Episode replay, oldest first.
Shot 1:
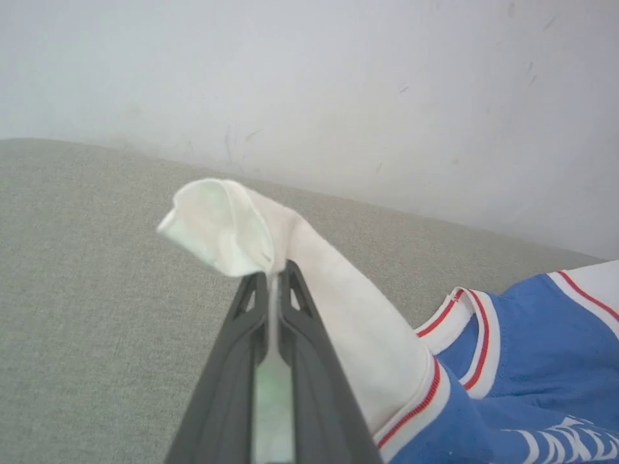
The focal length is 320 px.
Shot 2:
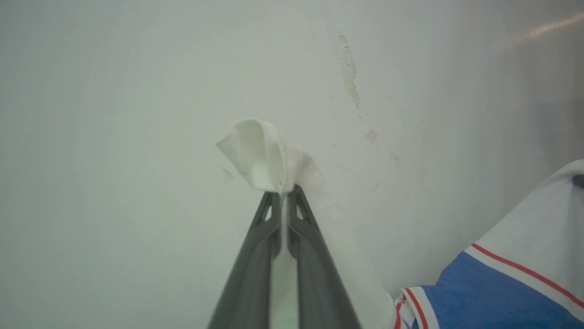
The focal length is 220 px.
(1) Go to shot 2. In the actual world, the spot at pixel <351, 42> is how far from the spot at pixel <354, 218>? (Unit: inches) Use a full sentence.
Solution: As the crow flies, the spot at pixel <351, 42> to the spot at pixel <354, 218> is 10.1 inches.
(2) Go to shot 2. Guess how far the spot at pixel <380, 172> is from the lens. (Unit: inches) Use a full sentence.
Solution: The spot at pixel <380, 172> appears at a camera distance of 12.3 inches.
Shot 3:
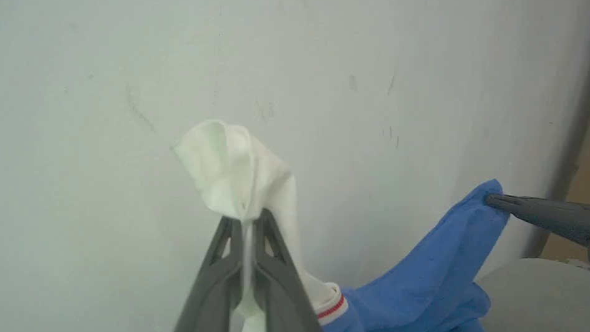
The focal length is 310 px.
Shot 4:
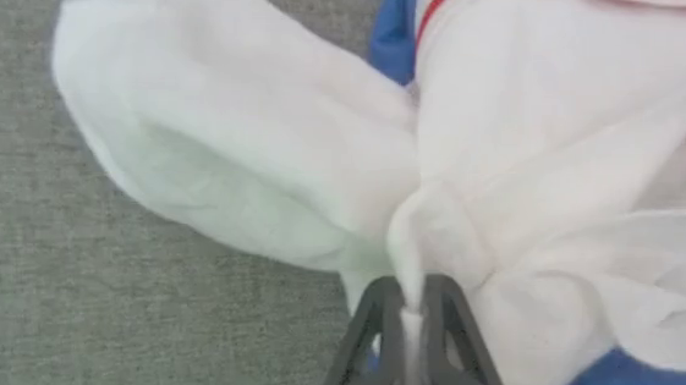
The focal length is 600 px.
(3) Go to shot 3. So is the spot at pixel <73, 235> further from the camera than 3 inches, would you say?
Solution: yep
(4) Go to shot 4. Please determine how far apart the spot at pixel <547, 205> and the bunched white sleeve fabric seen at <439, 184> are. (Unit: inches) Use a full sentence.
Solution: As the crow flies, the spot at pixel <547, 205> to the bunched white sleeve fabric seen at <439, 184> is 0.8 inches.
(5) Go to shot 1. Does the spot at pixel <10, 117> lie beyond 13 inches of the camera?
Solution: yep
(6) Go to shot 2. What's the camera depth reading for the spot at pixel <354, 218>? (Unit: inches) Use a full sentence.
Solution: The camera's distance to the spot at pixel <354, 218> comes out to 10.6 inches.
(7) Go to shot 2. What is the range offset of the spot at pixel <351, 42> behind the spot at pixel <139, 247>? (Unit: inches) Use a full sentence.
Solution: The range offset of the spot at pixel <351, 42> beyond the spot at pixel <139, 247> is 5.3 inches.
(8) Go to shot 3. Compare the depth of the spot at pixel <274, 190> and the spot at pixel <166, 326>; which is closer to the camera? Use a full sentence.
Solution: Measured from the camera, the closer of the spot at pixel <274, 190> and the spot at pixel <166, 326> is the spot at pixel <274, 190>.
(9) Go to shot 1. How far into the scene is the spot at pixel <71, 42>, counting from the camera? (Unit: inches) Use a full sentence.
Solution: Along the camera's viewing axis, the spot at pixel <71, 42> is 15.3 inches out.
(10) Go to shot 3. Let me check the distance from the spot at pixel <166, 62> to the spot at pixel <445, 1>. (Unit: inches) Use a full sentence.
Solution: The spot at pixel <166, 62> and the spot at pixel <445, 1> are 12.5 inches apart.
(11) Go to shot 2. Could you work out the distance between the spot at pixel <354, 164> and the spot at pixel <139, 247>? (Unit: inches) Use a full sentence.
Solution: Measured in 3D, the distance from the spot at pixel <354, 164> to the spot at pixel <139, 247> is 10.0 inches.
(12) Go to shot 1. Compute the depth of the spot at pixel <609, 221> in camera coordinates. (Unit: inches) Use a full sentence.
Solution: The range from the camera to the spot at pixel <609, 221> is 28.0 inches.
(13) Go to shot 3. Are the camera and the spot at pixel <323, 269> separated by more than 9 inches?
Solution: yep
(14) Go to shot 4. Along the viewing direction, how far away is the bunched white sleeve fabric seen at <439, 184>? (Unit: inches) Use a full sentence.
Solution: The range from the camera to the bunched white sleeve fabric seen at <439, 184> is 3.9 inches.
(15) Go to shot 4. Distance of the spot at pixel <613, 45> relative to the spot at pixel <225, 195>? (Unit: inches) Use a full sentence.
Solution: Taking depth into account, the spot at pixel <225, 195> and the spot at pixel <613, 45> are 3.0 inches apart.
